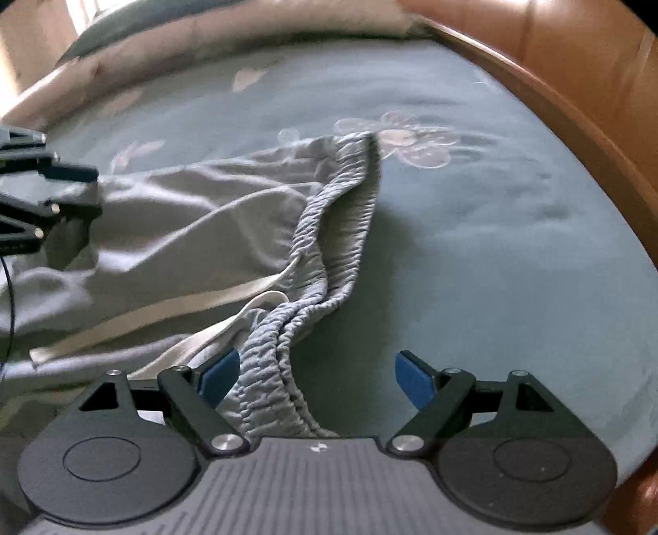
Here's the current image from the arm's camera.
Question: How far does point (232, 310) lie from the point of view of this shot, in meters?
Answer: 0.224

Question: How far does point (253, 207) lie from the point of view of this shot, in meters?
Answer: 0.244

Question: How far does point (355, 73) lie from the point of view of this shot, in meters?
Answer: 0.473

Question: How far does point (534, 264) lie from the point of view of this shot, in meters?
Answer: 0.236

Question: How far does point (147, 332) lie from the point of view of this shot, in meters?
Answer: 0.217

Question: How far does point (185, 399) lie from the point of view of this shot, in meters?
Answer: 0.073

